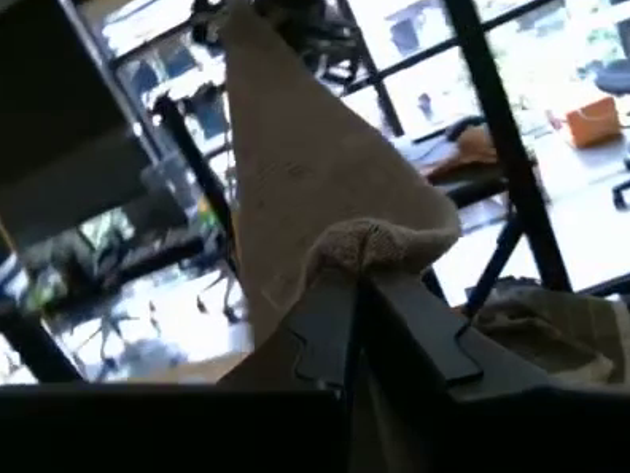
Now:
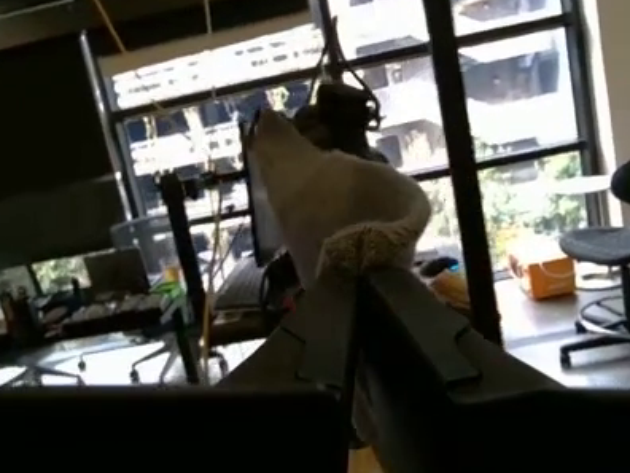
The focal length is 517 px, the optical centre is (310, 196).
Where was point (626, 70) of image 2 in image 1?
out of view
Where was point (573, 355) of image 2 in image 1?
[626, 194]
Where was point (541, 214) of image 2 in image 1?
[575, 61]
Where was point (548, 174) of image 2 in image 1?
[576, 14]
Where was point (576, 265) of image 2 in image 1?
[617, 102]
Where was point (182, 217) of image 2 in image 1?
[189, 140]
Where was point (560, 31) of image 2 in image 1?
out of view
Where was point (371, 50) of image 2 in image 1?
out of view
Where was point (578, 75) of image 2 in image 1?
out of view
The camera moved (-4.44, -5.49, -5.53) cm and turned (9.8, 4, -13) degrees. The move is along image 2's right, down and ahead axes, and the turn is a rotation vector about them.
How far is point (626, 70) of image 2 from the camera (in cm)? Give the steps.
In image 1: out of view, so can't triangulate
Depth by eye: about 286.1 cm
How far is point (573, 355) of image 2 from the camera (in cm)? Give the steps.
In image 1: (626, 194)
Lens distortion: small
Corrected for the turn = (626, 194) rotated by (-9.8, -4, 13) degrees = (568, 348)
Parallax in y = 348 - 355 = -7 px, too small to triangulate
Depth by eye: about 239.2 cm
